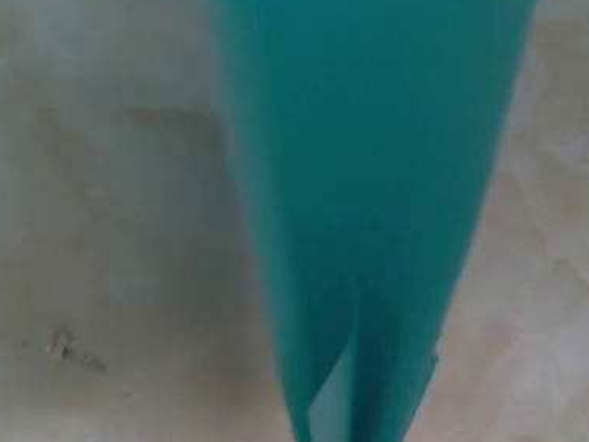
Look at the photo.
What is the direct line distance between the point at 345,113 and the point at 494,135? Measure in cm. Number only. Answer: 3.7
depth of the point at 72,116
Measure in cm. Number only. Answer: 10.9
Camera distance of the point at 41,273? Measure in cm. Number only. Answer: 11.0
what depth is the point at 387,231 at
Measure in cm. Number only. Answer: 14.4
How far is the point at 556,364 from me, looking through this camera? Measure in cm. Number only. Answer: 16.4
